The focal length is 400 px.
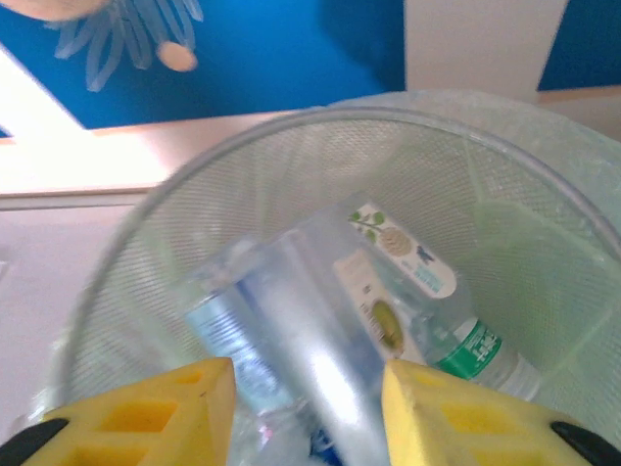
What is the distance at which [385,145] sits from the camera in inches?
9.07

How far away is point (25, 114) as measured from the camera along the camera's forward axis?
1.674 feet

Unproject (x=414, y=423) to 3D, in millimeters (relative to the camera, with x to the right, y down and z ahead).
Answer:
(18, 33, 69)

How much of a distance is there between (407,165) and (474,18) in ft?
0.639

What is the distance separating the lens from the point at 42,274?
0.591m

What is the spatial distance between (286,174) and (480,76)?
0.808 ft

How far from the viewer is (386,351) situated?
19.8 cm

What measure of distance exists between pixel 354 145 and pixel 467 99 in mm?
65

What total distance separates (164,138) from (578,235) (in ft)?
1.598

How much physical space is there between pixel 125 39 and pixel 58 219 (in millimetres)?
377

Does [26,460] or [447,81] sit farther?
[447,81]

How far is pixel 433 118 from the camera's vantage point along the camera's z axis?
0.697 ft

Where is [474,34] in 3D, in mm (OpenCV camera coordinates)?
(142, -172, 346)

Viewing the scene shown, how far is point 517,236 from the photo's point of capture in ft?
0.635

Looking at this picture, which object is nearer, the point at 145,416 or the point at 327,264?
the point at 145,416

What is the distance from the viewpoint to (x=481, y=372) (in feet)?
0.741

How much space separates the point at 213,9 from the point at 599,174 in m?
0.328

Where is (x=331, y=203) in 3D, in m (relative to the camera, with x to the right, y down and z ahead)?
(0.014, -0.019, 0.265)

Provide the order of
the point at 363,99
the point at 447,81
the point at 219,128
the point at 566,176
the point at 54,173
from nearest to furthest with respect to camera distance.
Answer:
1. the point at 566,176
2. the point at 363,99
3. the point at 447,81
4. the point at 219,128
5. the point at 54,173

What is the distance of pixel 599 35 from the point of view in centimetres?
33.5

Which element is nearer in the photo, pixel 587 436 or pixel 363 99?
pixel 587 436

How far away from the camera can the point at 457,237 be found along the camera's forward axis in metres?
0.224

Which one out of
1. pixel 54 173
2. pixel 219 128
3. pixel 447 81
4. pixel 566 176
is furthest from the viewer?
pixel 54 173
